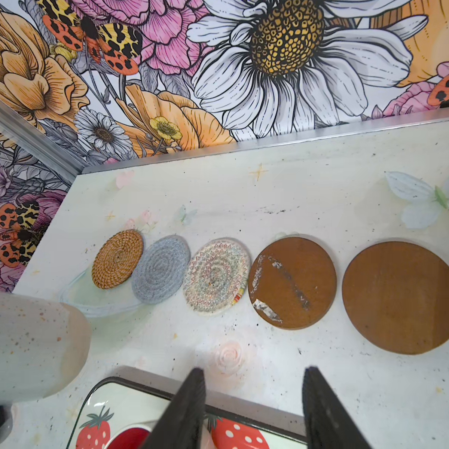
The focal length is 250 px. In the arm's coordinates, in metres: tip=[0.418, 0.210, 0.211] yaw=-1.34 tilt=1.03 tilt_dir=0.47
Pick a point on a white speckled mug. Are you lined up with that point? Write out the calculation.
White speckled mug: pixel (9, 351)
Going straight down, the gripper lands at: (324, 386)
Error right in the picture ~ -0.222 m
Error up in the picture ~ 0.025 m
Picture right, in the arm's axes = (cos(yaw), sin(yaw)) = (cos(-1.34), sin(-1.34)) = (0.229, -0.973)
Picture up, in the arm's axes = (-sin(yaw), cos(yaw)) = (0.973, 0.229)
Move = error right * picture right + error up * picture up = -0.222 * (0.229, -0.973) + 0.025 * (0.973, 0.229) = (-0.027, 0.222) m
Goal = tip + move = (0.418, 0.210) + (-0.027, 0.222) = (0.391, 0.432) m
Length of the move = sqrt((-0.027)**2 + 0.222**2) = 0.224 m
Lined up (within 0.02 m)? 0.224 >= 0.02, so no
